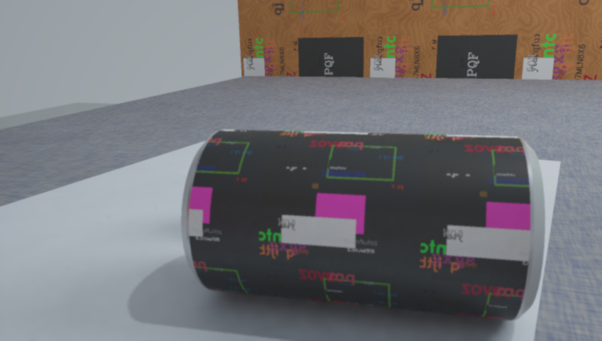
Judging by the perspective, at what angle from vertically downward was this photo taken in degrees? 74
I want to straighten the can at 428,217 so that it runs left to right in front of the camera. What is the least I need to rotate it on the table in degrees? 13
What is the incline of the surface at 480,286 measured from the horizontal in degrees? 75
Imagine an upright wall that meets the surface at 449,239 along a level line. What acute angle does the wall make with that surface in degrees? 15
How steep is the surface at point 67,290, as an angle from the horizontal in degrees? 0
